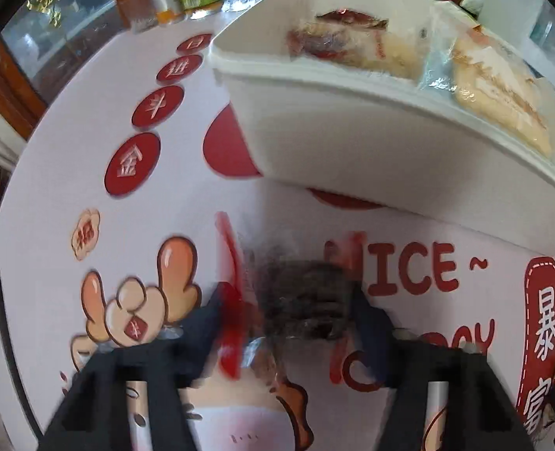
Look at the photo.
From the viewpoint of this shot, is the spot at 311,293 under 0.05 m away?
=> no
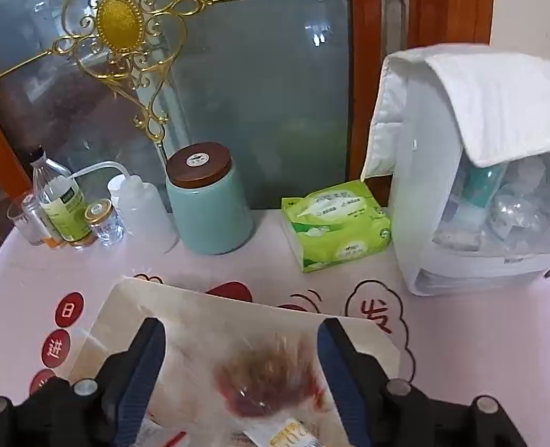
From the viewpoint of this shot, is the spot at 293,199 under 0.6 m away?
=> yes
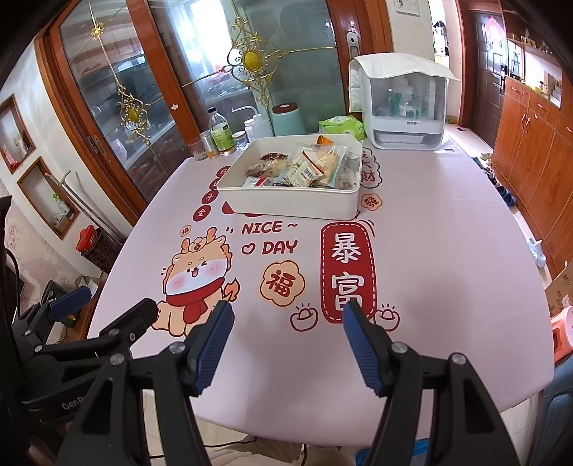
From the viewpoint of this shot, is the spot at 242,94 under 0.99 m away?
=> yes
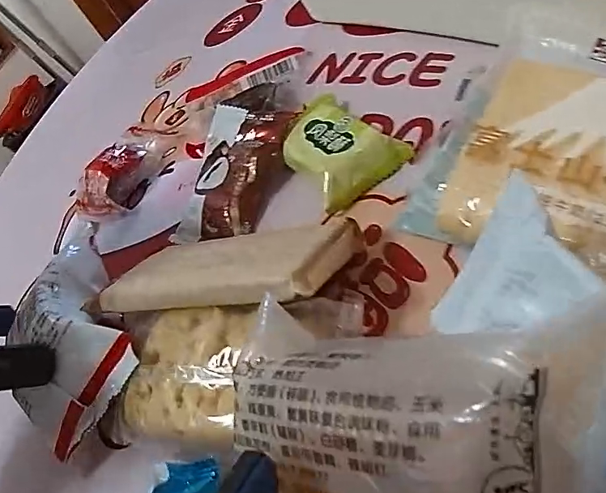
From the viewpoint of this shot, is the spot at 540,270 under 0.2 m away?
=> yes
